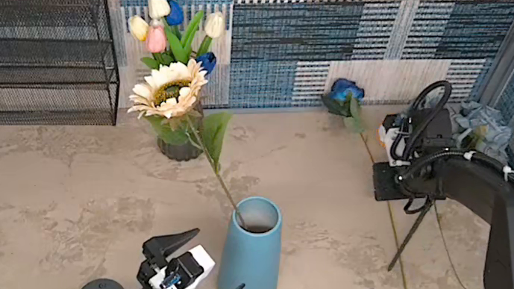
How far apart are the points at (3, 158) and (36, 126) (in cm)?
10.5
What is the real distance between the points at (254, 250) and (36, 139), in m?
0.598
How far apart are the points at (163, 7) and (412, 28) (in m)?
0.534
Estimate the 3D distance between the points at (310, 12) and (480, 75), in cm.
43.1
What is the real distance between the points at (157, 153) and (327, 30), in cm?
42.5
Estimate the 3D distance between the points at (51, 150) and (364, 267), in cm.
65.6
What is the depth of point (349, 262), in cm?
100.5
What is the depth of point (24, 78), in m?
1.194
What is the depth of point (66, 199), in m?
1.093
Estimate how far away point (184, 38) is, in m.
0.954
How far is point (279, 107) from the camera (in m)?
1.286
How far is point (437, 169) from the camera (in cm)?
79.2
